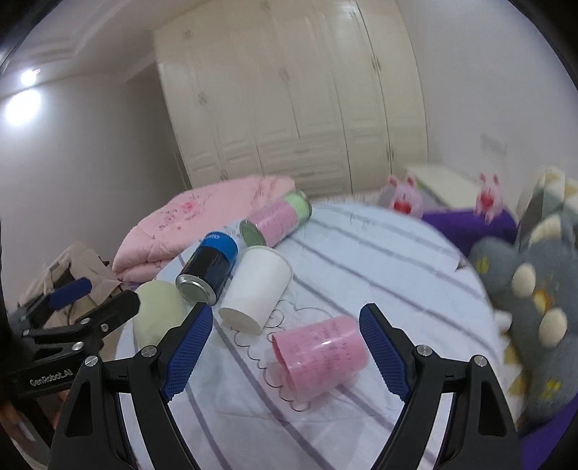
Operator: what depth is the pink cup near (322, 358) at
Robot: Approx. 15.1 centimeters.
Operator: distance from camera to pixel (428, 218)?
Robot: Approx. 59.6 centimeters.
Operator: Of the purple cushion near (470, 224) and the white paper cup near (257, 286), which one is farther from the camera?
Robot: The purple cushion.
Operator: nearer the camera? pixel (340, 209) or pixel (139, 213)
Robot: Pixel (340, 209).
